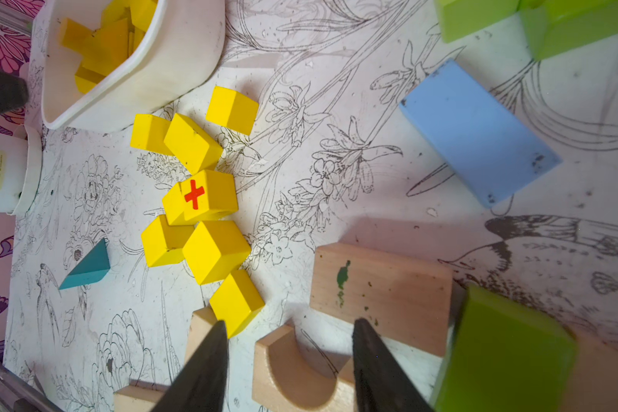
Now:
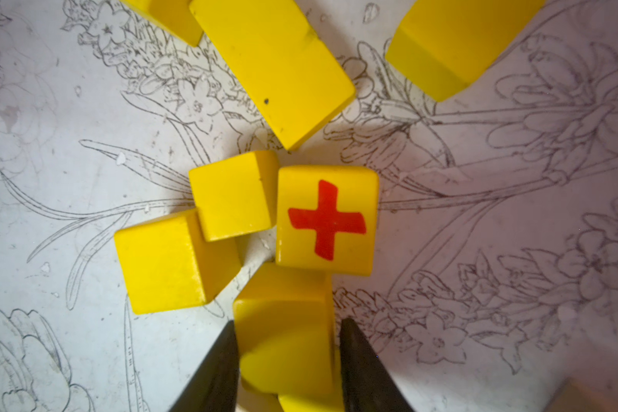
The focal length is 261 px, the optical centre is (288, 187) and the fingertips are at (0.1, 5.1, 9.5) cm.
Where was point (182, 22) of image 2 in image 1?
[163, 148]
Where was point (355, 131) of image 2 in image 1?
[226, 161]
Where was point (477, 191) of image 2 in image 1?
[271, 165]
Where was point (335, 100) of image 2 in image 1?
[204, 152]
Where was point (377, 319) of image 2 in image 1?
[253, 248]
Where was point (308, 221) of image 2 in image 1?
[189, 197]
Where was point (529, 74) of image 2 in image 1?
[274, 108]
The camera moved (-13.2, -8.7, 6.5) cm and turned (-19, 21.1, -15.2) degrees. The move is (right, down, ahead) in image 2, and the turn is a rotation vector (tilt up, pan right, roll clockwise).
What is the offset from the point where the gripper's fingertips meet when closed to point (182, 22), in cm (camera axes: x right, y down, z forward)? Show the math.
Same point in image 1: (163, 148)
Lens distortion: small
Without the rotation = (163, 148) rotated by (19, -21.1, 15.2) degrees = (12, -49)
Parallax in x = 12 - 182 = -170 px
Pixels from centre = 12 - 288 = -276 px
Depth = (focal length · move right - pixels from centre · move ahead) / parallax = (261 · (-13.2) - (-276) · 6.5) / (-170) = (-3445.2 - (-1794)) / (-170) = -1651.2 / (-170) = 9.7 cm
Right of the camera ≈ -4.0 cm
Down from the camera ≈ -5.8 cm
Offset = (right, down, depth) - fingertips = (-4.0, -5.8, 9.7) - (0.1, 5.1, 9.5) = (-4.1, -10.9, 0.2) cm
If I closed now, would that point be between the fingertips? no
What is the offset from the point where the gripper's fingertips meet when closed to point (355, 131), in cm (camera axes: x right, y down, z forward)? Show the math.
Same point in image 1: (226, 161)
Lens distortion: small
Without the rotation = (226, 161) rotated by (19, -21.1, 15.2) degrees = (120, 16)
Parallax in x = 120 - 355 = -235 px
Pixels from centre = 120 - 288 = -168 px
Depth = (focal length · move right - pixels from centre · move ahead) / parallax = (261 · (-13.2) - (-168) · 6.5) / (-235) = (-3445.2 - (-1092)) / (-235) = -2353.2 / (-235) = 10.0 cm
Right of the camera = (x - centre x) · depth / focal length = (355 - 288) · 10.0 / 261 = 2.6 cm
Down from the camera = (y - centre y) · depth / focal length = (131 - 187) · 10.0 / 261 = -2.1 cm
Offset = (right, down, depth) - fingertips = (2.6, -2.1, 10.0) - (0.1, 5.1, 9.5) = (2.5, -7.2, 0.5) cm
If I closed now, would that point be between the fingertips? no
